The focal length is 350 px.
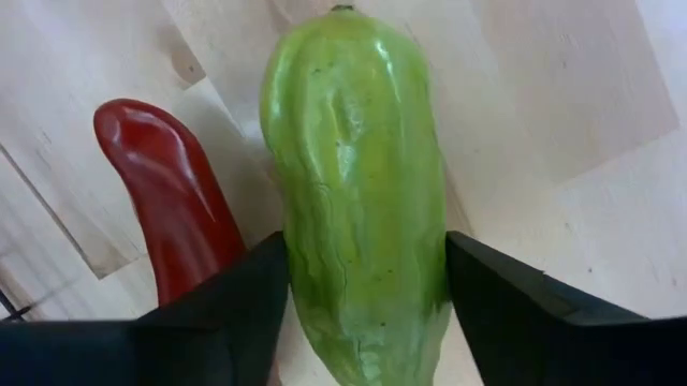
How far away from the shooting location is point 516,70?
0.116 metres

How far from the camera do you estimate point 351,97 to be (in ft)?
0.262

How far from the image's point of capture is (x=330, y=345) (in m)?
0.098

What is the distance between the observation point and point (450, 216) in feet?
0.419

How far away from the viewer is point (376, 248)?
0.285 ft

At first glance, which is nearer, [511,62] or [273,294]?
[273,294]

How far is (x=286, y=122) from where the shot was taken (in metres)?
0.084

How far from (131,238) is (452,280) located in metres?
0.122

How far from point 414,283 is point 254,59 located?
0.090 metres

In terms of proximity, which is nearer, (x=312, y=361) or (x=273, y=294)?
(x=273, y=294)

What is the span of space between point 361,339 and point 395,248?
2.8cm

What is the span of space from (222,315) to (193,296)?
0.010 metres

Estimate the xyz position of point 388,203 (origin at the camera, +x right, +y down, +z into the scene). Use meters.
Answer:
(0.011, 0.003, 0.085)

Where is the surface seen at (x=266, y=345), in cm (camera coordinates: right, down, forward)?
(-1.7, 3.6, 7.9)

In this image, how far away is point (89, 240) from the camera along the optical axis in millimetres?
139

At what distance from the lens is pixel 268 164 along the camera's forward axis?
128 millimetres
